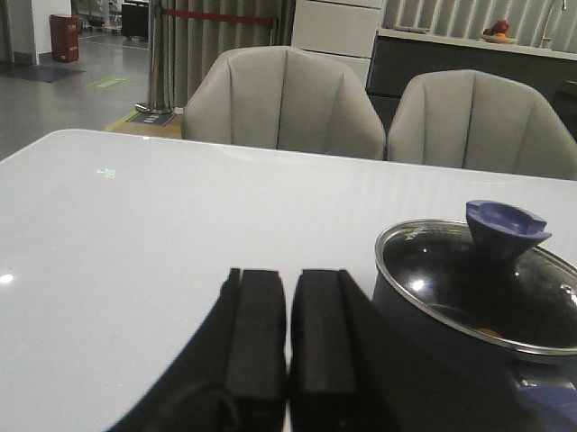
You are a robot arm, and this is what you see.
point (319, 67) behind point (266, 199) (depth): 474 millimetres
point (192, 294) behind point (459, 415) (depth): 353 millimetres
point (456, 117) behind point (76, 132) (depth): 365 millimetres
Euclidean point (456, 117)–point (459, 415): 1190 millimetres
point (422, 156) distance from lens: 1139 millimetres
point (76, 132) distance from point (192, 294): 515 millimetres
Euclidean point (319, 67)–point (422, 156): 346 millimetres
